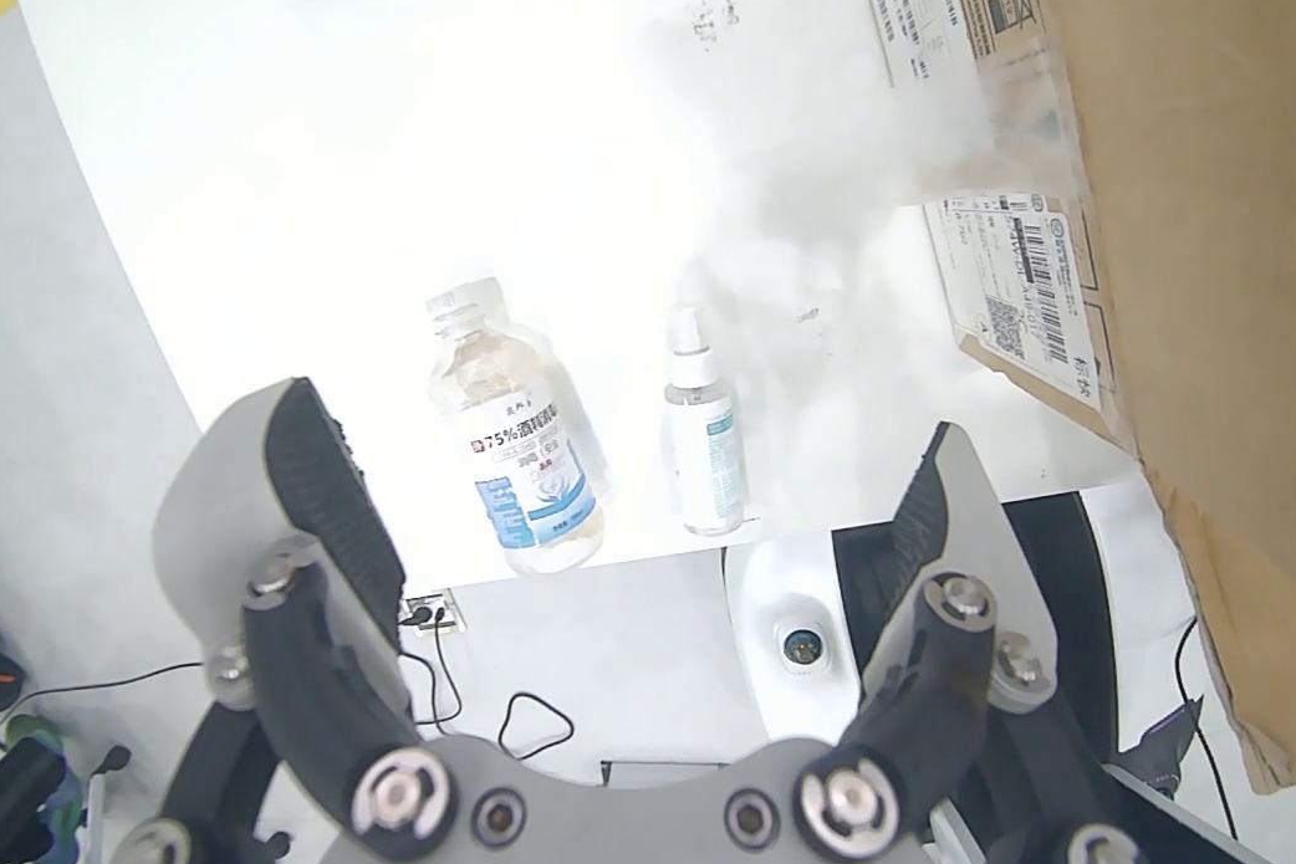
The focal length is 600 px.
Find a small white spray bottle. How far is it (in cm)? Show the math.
Pixel: (703, 451)
Edges: (687, 306), (717, 534)
Size in the image = sqrt((717 - 687)^2 + (534 - 306)^2) = 230 px
Physical size: about 13.9 cm
Distance from the camera = focal length * physical size / size in the image = 600 * 13.9 / 230 = 36.3 cm
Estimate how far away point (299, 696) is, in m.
0.07
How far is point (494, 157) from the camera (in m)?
0.34
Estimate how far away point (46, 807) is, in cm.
131.5
